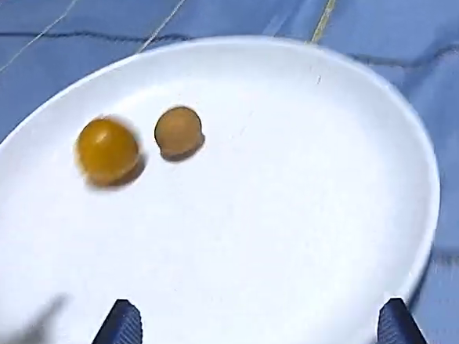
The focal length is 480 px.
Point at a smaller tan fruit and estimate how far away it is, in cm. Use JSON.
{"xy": [178, 131], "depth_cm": 27.7}
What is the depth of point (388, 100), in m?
0.252
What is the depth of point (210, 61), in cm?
31.5
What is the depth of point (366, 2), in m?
0.386
